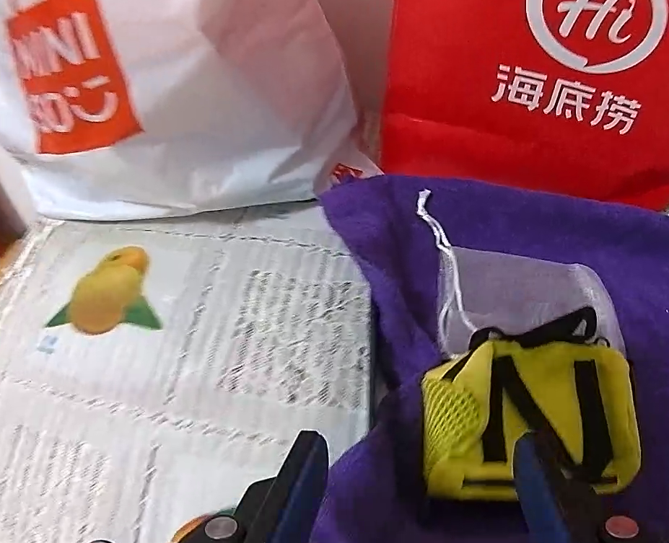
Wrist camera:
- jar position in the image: Not in this picture
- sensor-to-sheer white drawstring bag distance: 23.9cm
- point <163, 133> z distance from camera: 21.0cm
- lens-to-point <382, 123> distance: 29.6cm
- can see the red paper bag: 1
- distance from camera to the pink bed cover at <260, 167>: No pink bed cover in view
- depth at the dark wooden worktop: No dark wooden worktop in view
